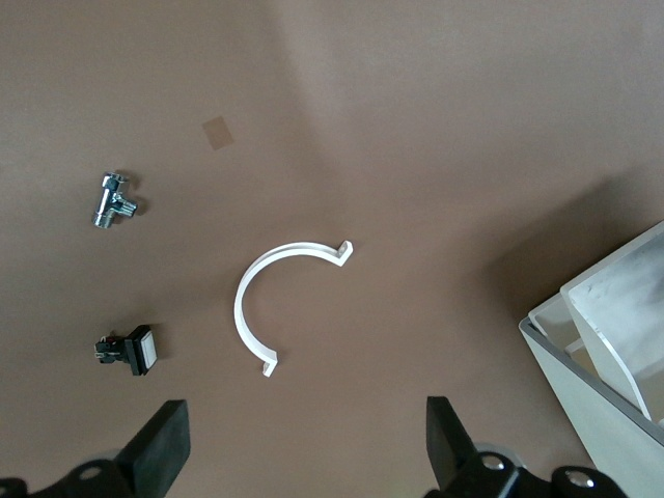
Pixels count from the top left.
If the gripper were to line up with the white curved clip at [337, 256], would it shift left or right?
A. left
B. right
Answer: B
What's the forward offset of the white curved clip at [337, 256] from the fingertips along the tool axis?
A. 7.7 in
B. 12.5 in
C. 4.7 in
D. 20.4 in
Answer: B
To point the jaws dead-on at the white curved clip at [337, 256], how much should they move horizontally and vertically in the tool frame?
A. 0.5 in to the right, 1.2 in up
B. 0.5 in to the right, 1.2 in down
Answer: A
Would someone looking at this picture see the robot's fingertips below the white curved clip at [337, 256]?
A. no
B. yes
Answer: B
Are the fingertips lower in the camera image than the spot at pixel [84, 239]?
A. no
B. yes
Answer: B
